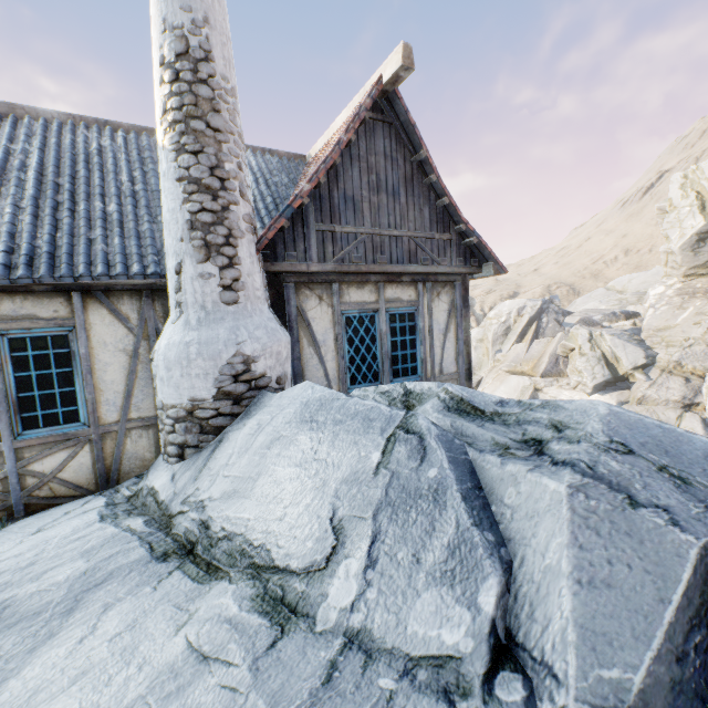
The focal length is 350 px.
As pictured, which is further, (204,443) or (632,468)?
(204,443)

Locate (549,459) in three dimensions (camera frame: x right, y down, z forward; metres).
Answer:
(1.27, 0.69, 2.31)

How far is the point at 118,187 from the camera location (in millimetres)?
5441

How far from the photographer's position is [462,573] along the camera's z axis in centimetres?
192

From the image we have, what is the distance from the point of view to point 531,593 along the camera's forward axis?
183 centimetres

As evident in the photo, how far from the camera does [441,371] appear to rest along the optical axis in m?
6.81

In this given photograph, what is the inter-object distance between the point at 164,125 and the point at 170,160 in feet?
1.38

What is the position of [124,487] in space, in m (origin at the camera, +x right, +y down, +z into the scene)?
(-2.98, 1.73, 4.60)

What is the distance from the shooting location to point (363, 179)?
562cm

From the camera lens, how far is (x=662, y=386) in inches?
864

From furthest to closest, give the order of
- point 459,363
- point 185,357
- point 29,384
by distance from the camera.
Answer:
point 459,363 → point 29,384 → point 185,357

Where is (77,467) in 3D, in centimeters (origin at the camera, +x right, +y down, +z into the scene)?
(-362, 149, 465)

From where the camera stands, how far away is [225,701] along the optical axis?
1.74 m

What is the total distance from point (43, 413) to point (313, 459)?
3.89m

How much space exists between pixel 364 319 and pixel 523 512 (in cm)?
422

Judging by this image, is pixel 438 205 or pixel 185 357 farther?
pixel 438 205

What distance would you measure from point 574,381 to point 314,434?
27.5 m

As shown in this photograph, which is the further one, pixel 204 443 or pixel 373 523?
pixel 204 443

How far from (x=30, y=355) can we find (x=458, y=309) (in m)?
6.62

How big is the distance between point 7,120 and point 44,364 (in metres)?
4.29

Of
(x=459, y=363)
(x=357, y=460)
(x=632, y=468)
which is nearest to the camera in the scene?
(x=632, y=468)

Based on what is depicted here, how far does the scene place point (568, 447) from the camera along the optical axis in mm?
2309

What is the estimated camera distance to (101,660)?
2.09 metres
